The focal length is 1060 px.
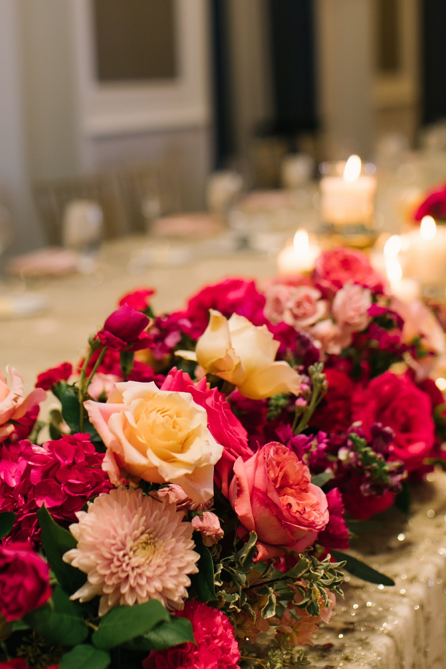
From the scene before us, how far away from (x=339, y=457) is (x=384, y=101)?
23.8ft

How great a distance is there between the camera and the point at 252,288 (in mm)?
965

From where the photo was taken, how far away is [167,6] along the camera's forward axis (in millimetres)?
4955

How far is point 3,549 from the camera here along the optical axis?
58cm

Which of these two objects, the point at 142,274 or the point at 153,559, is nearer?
the point at 153,559

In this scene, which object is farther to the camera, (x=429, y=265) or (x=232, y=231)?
(x=232, y=231)

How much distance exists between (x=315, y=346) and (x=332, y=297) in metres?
0.12

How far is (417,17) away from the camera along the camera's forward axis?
838 cm

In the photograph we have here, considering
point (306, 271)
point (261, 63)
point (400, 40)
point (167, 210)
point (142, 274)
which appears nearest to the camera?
point (306, 271)

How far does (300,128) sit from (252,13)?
106cm

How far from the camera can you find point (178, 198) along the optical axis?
4396mm

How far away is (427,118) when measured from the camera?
821 centimetres

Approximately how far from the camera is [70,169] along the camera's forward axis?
436 cm

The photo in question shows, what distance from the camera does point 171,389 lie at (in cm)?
72

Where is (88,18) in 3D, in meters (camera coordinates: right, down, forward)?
(-0.55, -1.30, 4.30)

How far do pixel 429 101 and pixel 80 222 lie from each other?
6492 millimetres

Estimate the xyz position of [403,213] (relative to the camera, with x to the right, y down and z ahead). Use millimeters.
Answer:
(335, -224, 1950)

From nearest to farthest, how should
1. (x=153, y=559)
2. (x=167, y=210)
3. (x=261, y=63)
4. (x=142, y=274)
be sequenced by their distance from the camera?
(x=153, y=559), (x=142, y=274), (x=167, y=210), (x=261, y=63)

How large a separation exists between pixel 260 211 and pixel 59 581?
2.83 meters

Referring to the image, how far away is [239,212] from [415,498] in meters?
1.94

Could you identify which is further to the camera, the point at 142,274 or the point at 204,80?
the point at 204,80

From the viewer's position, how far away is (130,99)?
4.74 m

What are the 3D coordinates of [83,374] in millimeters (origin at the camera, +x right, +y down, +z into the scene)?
(-100, 28, 772)
